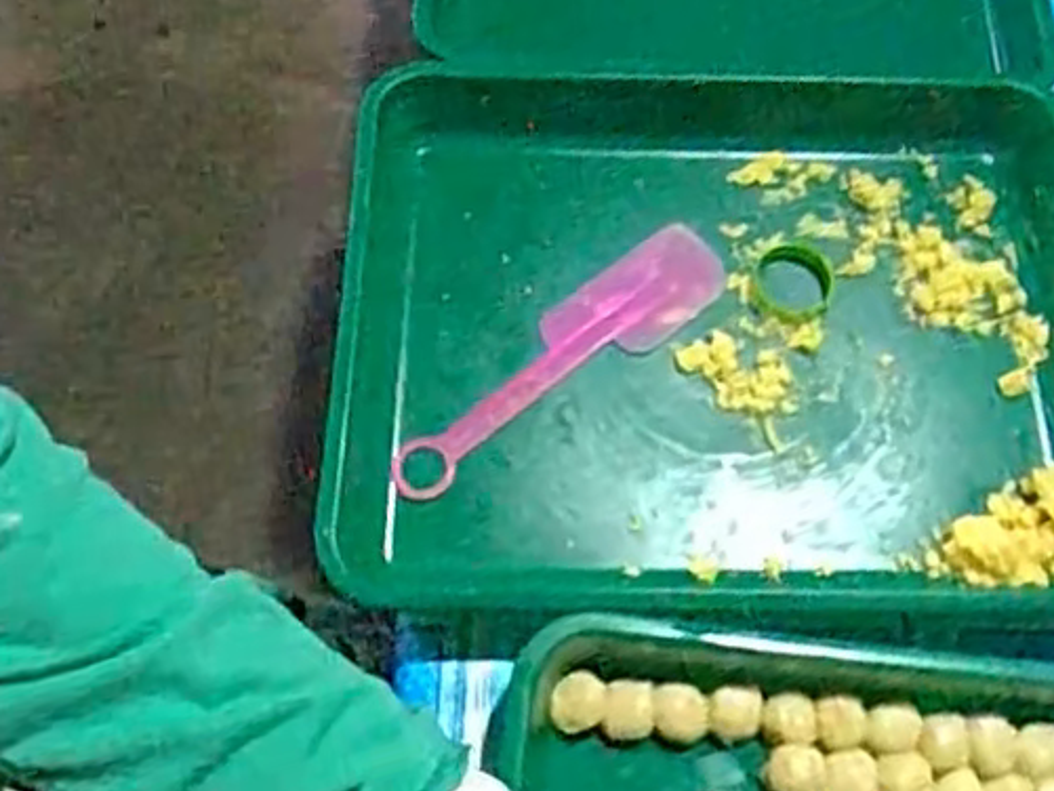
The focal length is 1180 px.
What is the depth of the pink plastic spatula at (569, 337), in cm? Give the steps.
Edges: (393, 486), (712, 249)
Physical size ~ 19.1 cm
Size in the image = sqrt((712 - 393)**2 + (486 - 249)**2) = 397 px
Depth = focal length * physical size / size in the image = 1180 * 19.1 / 397 = 56.8 cm
